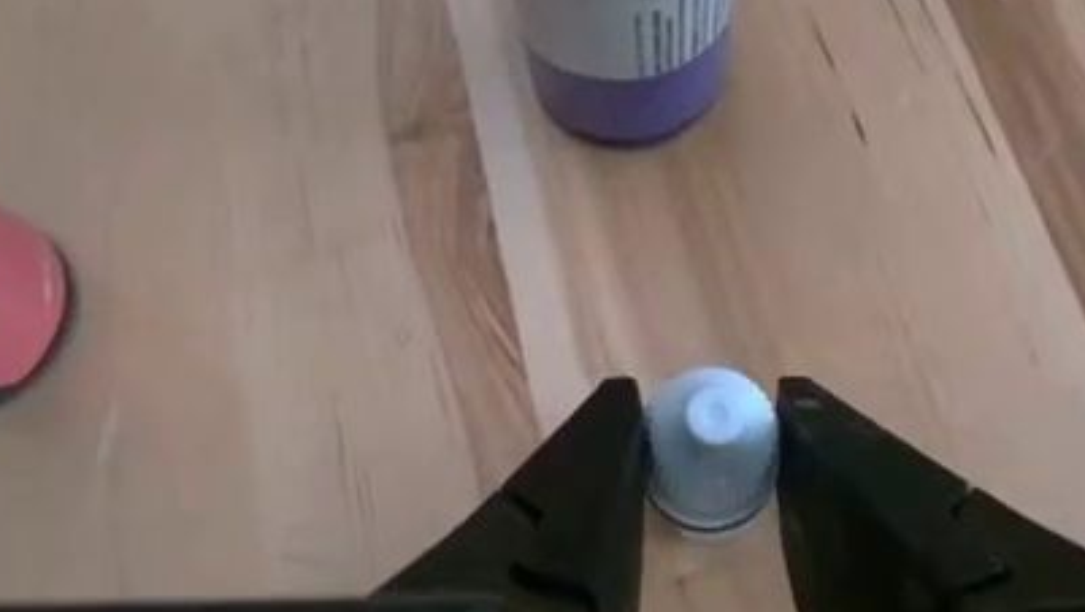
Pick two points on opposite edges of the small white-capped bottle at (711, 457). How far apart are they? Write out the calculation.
Real size ≈ 1.9 cm
Edge pixels: (711, 366), (711, 532)
Apparent size = 532 − 366 = 166 px
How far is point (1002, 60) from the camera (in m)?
0.155
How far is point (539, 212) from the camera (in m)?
0.149
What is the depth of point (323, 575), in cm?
12.9
